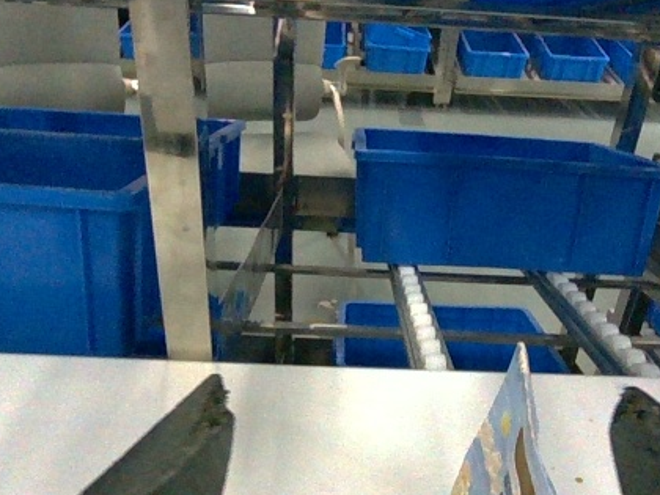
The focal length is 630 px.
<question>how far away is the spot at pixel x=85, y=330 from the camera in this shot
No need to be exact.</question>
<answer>59 cm</answer>
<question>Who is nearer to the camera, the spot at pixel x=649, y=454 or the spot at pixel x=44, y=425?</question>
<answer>The spot at pixel x=649, y=454</answer>
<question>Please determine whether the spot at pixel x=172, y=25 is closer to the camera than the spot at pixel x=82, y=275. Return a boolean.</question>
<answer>True</answer>
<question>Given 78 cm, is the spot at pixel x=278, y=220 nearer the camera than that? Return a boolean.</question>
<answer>False</answer>
